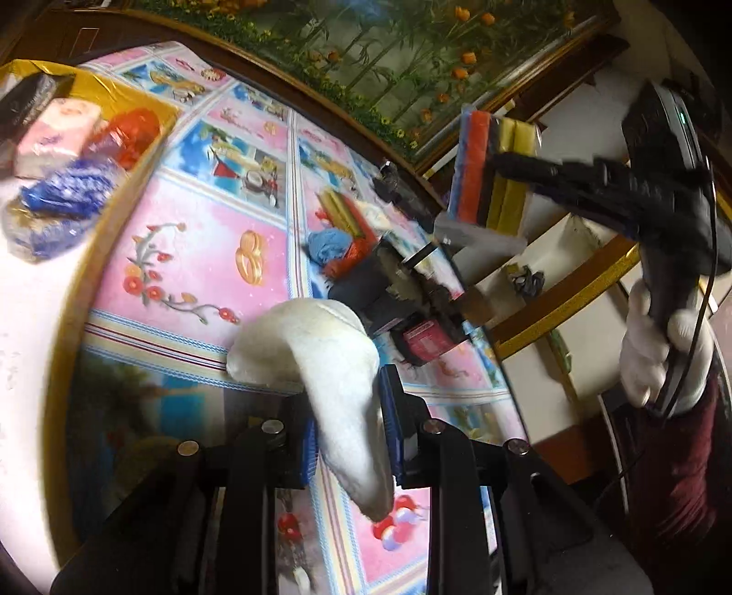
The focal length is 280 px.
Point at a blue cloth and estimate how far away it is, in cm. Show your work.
Pixel: (329, 244)
Opposite edges: (308, 251), (351, 239)
Span in the image = sqrt((351 - 308)^2 + (251 - 239)^2) = 45 px
Physical span: about 3.9 cm
Distance = focal length * physical span / span in the image = 280 * 3.9 / 45 = 24.3 cm
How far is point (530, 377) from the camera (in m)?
1.196
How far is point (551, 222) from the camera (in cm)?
128.8
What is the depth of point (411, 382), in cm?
24.6
